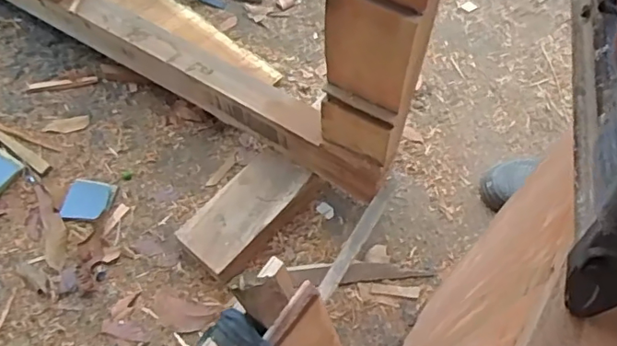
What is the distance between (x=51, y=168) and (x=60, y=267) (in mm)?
208

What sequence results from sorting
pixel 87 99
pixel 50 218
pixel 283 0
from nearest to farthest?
pixel 50 218 < pixel 87 99 < pixel 283 0

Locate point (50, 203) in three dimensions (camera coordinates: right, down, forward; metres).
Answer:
(-0.485, 0.058, 1.025)

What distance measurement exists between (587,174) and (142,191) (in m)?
0.939

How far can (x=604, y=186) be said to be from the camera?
0.507ft

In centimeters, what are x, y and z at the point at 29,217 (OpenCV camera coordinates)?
(-52.1, 8.4, 102.2)

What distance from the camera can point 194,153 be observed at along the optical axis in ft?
3.585

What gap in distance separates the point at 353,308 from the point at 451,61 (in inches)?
24.60

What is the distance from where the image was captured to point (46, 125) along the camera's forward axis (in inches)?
44.28

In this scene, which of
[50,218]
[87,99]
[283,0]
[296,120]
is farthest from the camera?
[283,0]

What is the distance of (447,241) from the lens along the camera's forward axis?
983 mm

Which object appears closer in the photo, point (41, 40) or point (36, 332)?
point (36, 332)

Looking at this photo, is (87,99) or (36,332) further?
(87,99)

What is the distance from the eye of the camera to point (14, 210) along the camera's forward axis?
1029 mm

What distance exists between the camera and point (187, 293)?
3.081 ft

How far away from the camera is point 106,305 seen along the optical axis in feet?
3.109

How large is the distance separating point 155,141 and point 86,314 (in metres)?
0.365

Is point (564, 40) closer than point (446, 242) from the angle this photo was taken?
No

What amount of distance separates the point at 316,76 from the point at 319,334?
724 millimetres

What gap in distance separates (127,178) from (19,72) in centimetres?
37.1

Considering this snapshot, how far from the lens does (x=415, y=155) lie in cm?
106.2

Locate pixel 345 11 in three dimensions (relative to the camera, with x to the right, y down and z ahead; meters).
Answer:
(0.041, -0.179, 0.606)

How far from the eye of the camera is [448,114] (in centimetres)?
113.1
